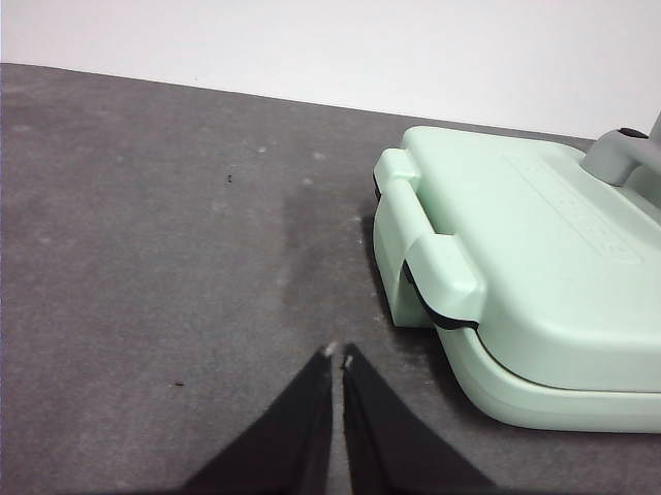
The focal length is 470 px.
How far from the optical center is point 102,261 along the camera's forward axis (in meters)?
0.315

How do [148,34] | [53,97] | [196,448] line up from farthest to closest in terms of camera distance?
[148,34]
[53,97]
[196,448]

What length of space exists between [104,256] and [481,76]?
59.1 centimetres

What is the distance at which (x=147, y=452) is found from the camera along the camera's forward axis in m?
0.213

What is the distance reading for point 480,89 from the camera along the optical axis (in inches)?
28.00

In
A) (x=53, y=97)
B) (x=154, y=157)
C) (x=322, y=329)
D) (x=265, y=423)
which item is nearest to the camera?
(x=265, y=423)

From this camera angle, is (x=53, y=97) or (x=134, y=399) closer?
(x=134, y=399)

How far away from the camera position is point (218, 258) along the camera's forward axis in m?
0.340

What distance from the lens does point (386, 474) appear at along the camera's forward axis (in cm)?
6.8

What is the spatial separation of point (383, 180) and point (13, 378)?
0.821 ft

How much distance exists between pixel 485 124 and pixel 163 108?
478 millimetres

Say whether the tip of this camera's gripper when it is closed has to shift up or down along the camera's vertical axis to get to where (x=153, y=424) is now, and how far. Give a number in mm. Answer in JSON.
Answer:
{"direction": "down", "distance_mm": 54}

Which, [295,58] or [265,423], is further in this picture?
[295,58]

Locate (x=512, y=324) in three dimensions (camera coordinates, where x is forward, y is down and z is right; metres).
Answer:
(0.209, 0.034, 0.078)

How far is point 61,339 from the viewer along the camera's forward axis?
256 millimetres

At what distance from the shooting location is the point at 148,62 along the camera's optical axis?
63.4cm

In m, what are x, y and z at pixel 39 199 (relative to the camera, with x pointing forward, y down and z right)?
(0.364, -0.038, -0.230)

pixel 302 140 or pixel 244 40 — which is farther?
pixel 244 40

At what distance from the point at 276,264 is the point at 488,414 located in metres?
0.178

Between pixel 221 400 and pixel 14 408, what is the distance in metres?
0.094

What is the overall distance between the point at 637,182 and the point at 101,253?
377 mm

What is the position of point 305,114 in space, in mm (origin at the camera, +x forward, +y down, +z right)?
(638, -181, -45)

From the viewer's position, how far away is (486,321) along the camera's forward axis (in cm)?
22.5

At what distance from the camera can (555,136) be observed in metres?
0.753

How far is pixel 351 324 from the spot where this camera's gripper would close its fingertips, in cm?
18.4

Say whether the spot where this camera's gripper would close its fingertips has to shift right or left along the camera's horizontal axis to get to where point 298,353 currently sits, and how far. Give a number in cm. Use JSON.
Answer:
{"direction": "left", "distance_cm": 2.4}

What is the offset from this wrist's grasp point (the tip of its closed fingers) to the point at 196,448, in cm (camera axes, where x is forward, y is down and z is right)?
(9.5, 6.3, -6.7)
